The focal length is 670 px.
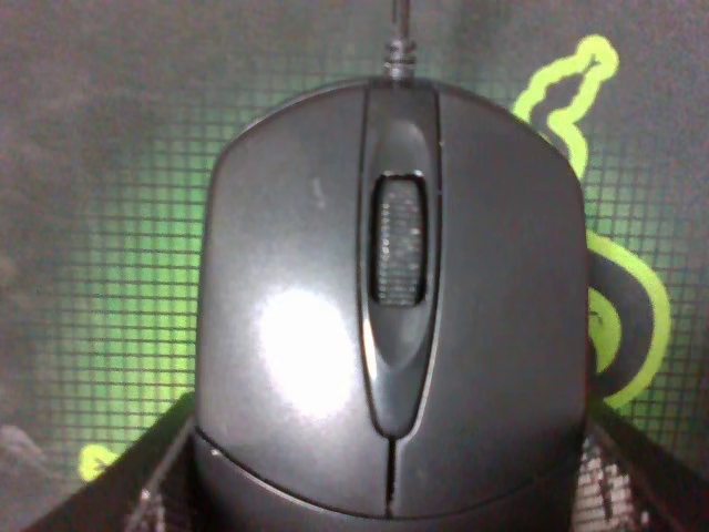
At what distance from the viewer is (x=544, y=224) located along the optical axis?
10.4 centimetres

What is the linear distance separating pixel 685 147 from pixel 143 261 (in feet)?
0.41

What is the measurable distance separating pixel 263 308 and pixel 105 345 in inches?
3.03

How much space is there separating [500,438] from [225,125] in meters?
0.09

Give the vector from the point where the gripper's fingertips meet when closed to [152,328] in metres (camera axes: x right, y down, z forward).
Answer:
(-0.050, -0.015, 0.037)

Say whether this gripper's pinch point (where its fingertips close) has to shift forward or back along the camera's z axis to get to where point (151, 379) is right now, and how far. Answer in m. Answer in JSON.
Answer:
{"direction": "forward", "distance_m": 0.040}

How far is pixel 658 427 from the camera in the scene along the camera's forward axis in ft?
0.32

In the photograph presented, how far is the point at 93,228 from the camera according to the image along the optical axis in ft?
0.50

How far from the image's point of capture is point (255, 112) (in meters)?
0.15

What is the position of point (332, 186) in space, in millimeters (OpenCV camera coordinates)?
(-4, -12, 99)

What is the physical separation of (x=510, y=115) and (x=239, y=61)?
2.56 inches

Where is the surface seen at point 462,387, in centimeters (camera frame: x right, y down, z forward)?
(1.5, 1.7, 9.6)

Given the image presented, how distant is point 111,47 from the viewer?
0.14 meters

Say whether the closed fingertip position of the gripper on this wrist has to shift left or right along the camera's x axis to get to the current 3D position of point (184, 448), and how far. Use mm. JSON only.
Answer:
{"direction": "left", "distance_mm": 27}

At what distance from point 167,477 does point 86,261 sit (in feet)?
0.25

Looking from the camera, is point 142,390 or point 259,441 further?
point 142,390

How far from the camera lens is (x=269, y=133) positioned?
10.4 centimetres

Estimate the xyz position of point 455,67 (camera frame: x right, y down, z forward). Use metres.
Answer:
(0.021, -0.043, 0.147)

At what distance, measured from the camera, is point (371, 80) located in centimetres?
10.7

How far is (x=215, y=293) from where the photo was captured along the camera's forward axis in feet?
0.32

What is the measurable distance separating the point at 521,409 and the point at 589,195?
72 millimetres

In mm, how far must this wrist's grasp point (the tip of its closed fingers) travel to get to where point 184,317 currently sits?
59

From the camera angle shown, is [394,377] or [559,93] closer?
[394,377]

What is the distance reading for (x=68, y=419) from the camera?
0.530 ft

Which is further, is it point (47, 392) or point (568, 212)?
point (47, 392)
